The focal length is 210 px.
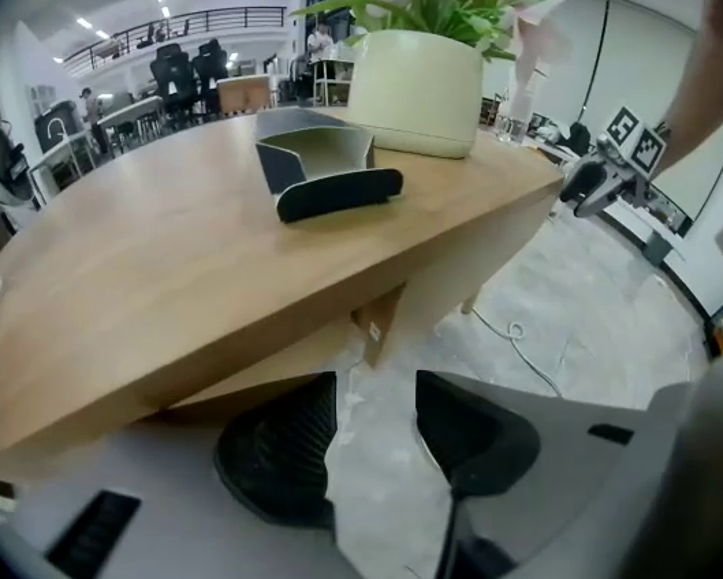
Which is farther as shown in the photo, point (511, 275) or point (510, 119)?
point (511, 275)

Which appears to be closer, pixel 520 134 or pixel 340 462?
pixel 520 134

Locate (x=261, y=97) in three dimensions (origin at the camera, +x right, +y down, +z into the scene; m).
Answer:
(-1.197, -2.179, 1.685)

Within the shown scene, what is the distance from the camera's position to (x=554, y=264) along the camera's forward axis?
778 millimetres

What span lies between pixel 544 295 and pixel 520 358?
351 millimetres

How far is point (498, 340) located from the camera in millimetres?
539

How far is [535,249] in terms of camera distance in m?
0.845

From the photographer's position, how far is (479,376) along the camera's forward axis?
0.480m

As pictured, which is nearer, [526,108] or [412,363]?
[526,108]

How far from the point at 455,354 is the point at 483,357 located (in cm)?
8.4

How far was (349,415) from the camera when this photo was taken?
1.409 feet

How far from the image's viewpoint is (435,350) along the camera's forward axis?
529 millimetres

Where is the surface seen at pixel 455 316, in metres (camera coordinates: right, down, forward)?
(0.289, 0.085, 0.596)

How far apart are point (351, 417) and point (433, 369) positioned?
0.229m

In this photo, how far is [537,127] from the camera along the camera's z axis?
165.5 cm

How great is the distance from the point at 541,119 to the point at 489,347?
10.303 ft

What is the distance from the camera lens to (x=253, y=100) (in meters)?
1.663
